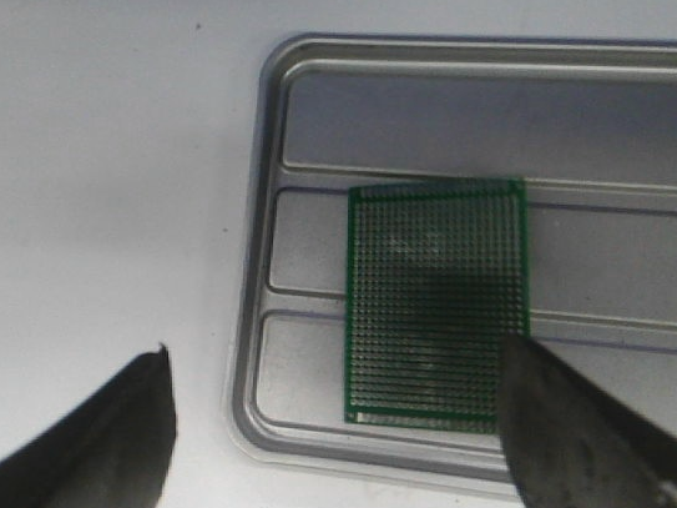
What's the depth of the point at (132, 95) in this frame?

approx. 23.8 cm

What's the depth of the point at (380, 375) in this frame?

approx. 21.1 cm

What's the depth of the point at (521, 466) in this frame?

approx. 10.9 cm

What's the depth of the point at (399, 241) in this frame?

approx. 21.6 cm

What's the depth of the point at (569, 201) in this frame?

approx. 21.2 cm

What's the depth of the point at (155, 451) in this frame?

approx. 10.6 cm

